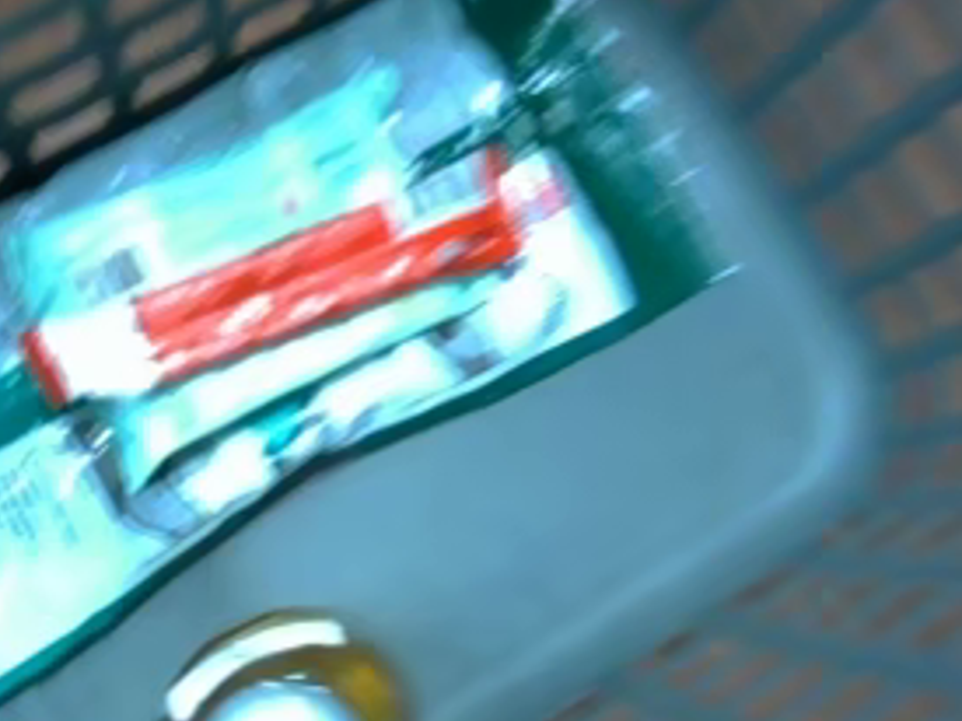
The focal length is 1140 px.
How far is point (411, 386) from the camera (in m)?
0.361
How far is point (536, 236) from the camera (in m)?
0.378
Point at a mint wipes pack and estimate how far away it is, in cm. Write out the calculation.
Pixel: (369, 236)
Opposite edges: (129, 133), (314, 458)
Apparent span = √((314 − 129)² + (458 − 133)²) = 374 px
True span ≈ 11.6 cm
Distance from the camera = focal length × true span ÷ apparent span = 1140 × 11.6 ÷ 374 = 35.4 cm
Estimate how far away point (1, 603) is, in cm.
33.8
